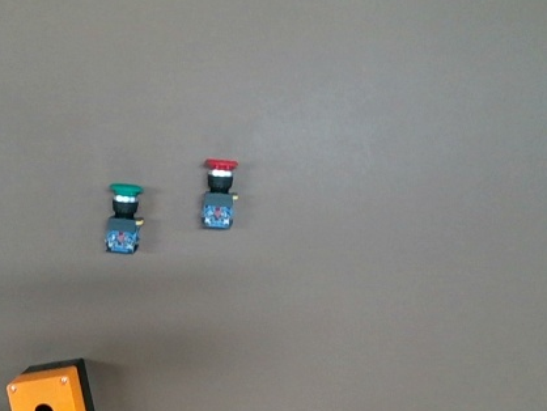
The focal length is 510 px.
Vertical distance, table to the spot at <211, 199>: 25 millimeters.
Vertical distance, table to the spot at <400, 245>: 0 millimeters.
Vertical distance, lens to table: 605 millimeters.
